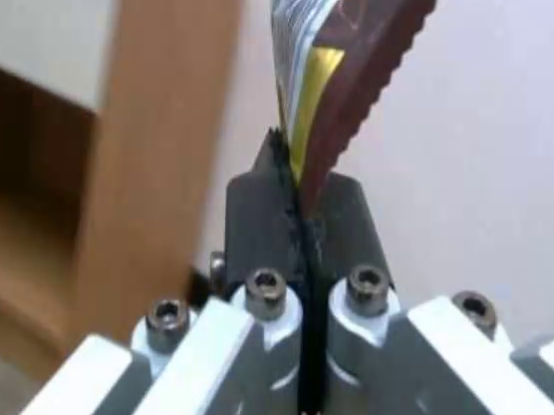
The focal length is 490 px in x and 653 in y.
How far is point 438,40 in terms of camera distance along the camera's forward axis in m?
0.710

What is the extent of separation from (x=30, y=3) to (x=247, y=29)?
1.196 feet

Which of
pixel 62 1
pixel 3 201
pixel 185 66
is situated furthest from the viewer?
pixel 3 201

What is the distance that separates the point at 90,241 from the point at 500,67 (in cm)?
57.5

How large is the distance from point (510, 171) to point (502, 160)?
1.6 cm

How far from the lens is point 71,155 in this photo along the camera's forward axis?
2.844 ft

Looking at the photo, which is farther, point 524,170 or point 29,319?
point 524,170

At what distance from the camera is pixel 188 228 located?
30.93 inches

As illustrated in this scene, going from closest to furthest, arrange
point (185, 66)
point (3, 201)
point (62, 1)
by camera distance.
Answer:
point (62, 1) < point (185, 66) < point (3, 201)

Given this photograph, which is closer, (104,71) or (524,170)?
(104,71)

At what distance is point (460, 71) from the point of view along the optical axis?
2.318 feet

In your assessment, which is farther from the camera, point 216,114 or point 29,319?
point 216,114

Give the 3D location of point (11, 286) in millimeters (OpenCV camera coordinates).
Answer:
(-337, 75, 593)

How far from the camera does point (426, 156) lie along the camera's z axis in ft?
2.400

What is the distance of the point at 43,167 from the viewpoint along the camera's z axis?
88.7 cm

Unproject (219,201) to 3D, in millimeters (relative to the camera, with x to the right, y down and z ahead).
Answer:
(-100, -8, 831)

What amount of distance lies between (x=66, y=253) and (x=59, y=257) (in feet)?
0.055

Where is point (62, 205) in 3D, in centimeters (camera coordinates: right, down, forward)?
(-37.7, -0.2, 82.3)

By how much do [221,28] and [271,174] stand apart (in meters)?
0.624

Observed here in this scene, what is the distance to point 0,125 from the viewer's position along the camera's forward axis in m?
0.814

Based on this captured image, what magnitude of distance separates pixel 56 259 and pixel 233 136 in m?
0.314

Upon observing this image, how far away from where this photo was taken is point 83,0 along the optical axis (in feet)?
1.592

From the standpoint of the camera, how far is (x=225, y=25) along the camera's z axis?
0.728 meters
